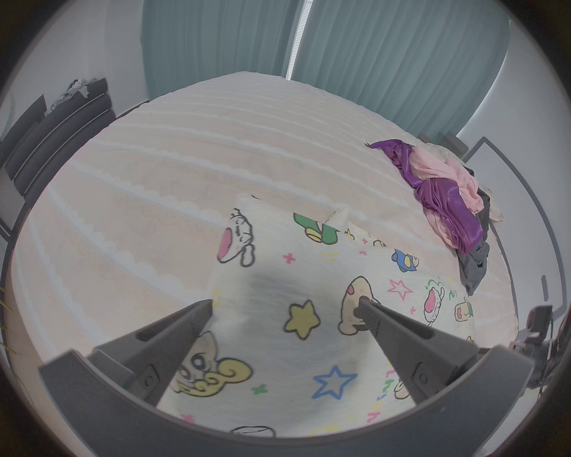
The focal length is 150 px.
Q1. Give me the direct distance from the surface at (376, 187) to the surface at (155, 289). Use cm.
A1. 34.1 cm

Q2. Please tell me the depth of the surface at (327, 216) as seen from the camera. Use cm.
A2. 18.8 cm

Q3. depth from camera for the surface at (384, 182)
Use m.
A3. 0.278 m

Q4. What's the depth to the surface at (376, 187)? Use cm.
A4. 25.5 cm

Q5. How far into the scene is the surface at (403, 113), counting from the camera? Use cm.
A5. 101.3 cm

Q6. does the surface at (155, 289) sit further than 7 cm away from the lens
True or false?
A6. True

